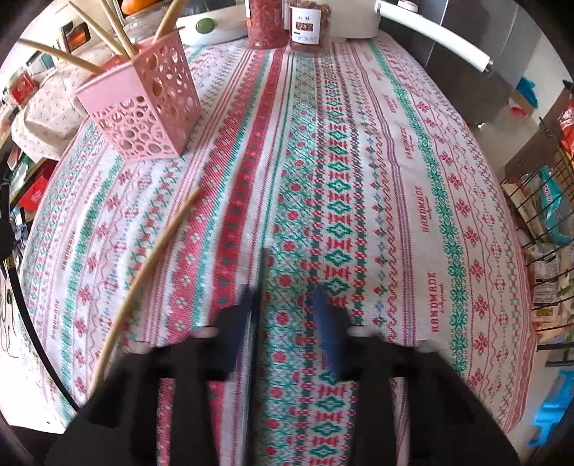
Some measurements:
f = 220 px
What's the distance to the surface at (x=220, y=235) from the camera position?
Approx. 14.1 cm.
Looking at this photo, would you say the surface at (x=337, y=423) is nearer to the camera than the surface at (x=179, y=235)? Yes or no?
Yes.
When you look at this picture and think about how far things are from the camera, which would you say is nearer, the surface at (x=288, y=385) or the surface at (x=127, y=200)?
The surface at (x=288, y=385).
